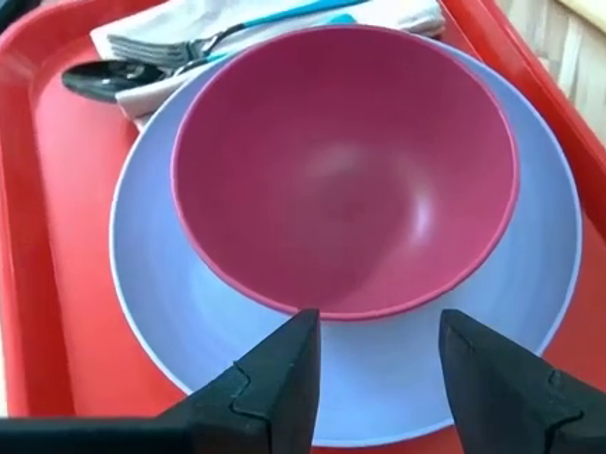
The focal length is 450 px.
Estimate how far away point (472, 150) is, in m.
0.222
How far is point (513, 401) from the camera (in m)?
0.069
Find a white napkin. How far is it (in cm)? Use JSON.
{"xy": [161, 27], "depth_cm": 33.4}
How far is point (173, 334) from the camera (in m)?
0.231
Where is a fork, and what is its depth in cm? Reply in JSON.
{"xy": [166, 55], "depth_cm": 32.2}
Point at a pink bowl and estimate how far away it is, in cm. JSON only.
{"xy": [346, 169], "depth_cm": 26.4}
